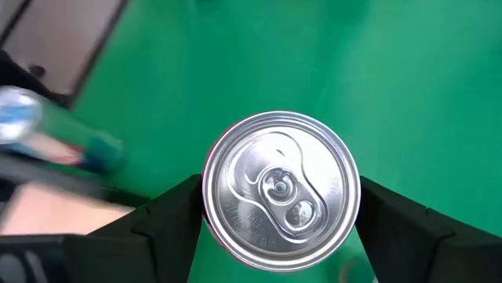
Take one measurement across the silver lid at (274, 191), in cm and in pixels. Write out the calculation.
Actual size ≈ 5.5 cm
Edge pixels: (203, 191), (359, 191)
Size in the image = 359 - 203 = 156 px
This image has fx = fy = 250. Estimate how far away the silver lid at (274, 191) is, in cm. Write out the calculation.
Depth = focal length * actual size / size in the image = 250 * 5.5 / 156 = 8.8 cm
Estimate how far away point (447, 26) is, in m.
0.369
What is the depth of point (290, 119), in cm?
9.4
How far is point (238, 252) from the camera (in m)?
0.084
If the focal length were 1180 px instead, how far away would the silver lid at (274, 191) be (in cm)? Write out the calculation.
Depth = focal length * actual size / size in the image = 1180 * 5.5 / 156 = 41.6 cm
